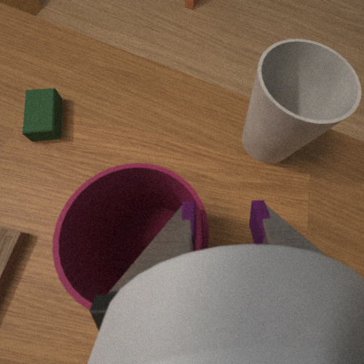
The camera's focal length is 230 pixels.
- the mug near (117,225) depth (from camera) (cm): 22.3
- camera depth of the block near (42,114) (cm): 25.7
- the surface at (28,233) camera distance (cm): 23.4
- the surface at (225,134) range from camera (cm): 27.4
- the mug near (117,225) distance from the cup near (302,92) (cm): 23.0
- the cup near (302,92) depth (cm): 22.8
- sensor-to-surface at (294,148) distance (cm): 21.5
